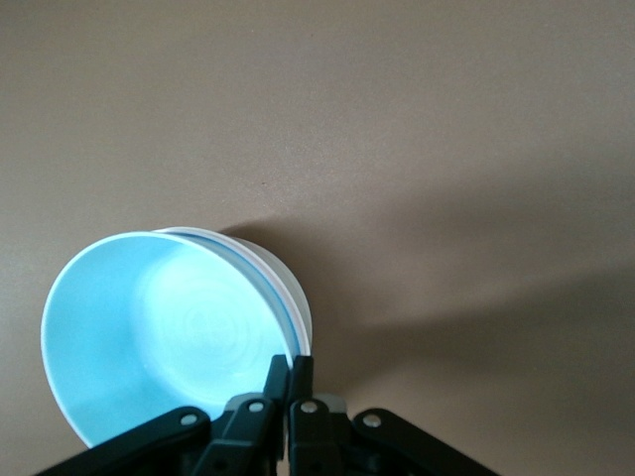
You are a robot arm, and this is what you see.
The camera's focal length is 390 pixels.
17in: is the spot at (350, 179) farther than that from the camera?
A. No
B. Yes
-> A
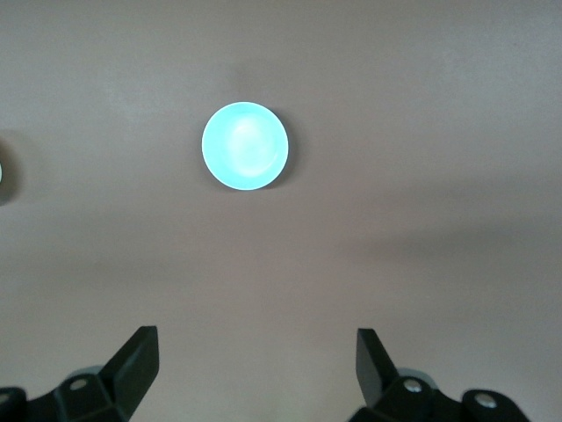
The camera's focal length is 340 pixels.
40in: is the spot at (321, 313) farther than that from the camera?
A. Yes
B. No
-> B
